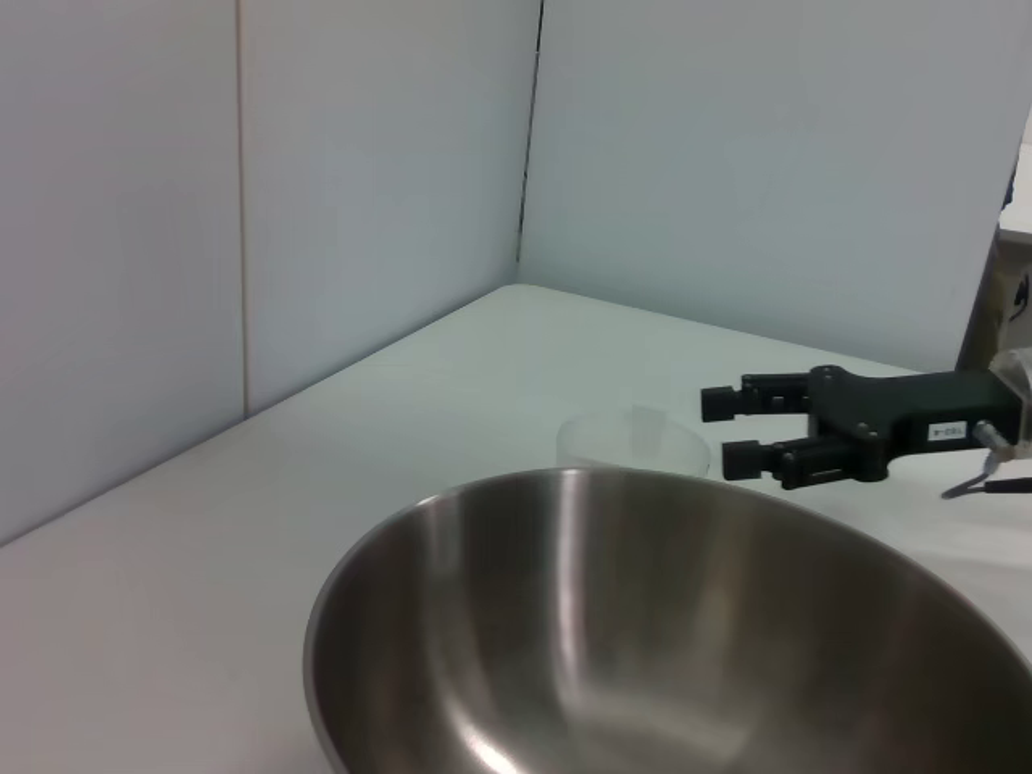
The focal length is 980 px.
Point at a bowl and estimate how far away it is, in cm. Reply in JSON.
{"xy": [603, 620], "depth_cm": 39.8}
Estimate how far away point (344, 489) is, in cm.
54.6
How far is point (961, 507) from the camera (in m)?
0.587
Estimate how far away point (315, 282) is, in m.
0.644
